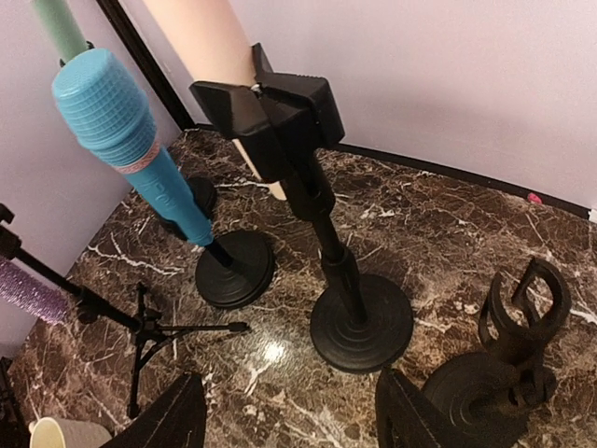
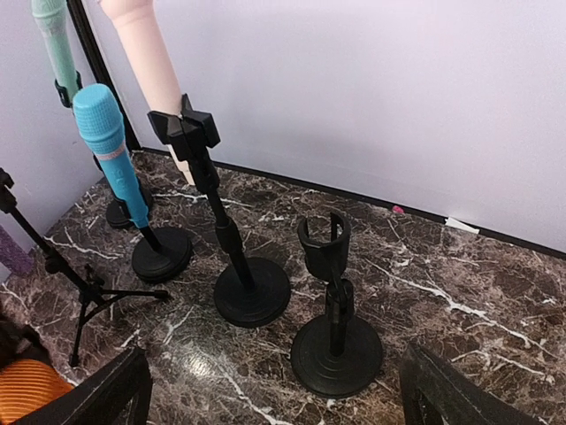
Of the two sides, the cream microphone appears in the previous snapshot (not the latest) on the left.
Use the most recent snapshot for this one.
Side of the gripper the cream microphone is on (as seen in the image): left
